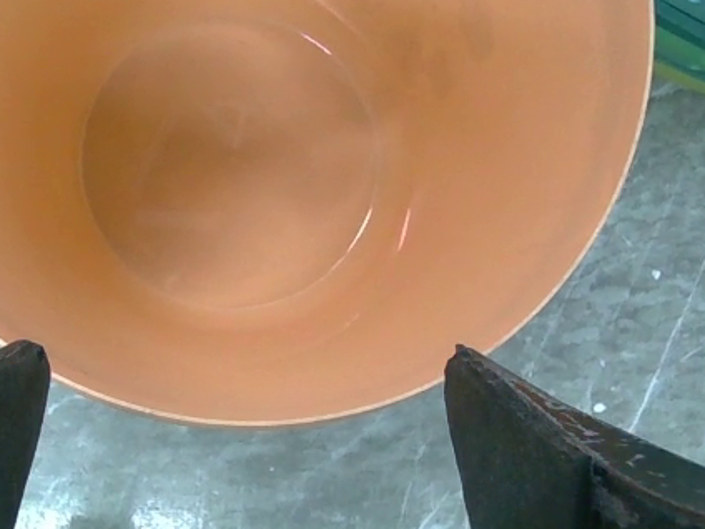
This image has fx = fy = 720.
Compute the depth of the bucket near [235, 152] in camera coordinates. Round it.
Roughly 44cm.
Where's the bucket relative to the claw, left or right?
Easy: left.
